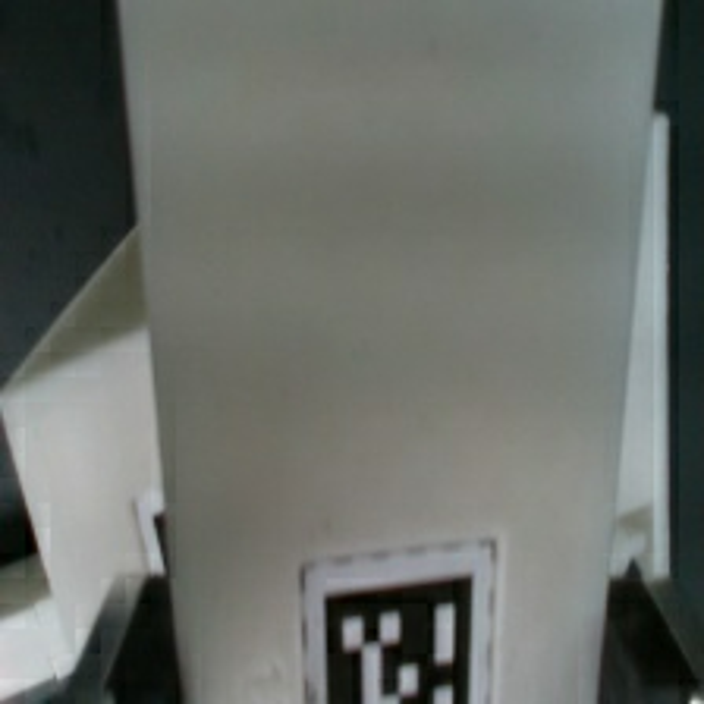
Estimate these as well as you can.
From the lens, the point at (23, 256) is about 21.2 centimeters away.
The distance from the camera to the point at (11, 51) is 19.8 centimeters.
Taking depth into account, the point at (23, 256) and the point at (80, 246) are 2.4 centimeters apart.
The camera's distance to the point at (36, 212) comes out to 20.9 centimeters.
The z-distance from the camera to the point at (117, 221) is 21.3 centimeters.
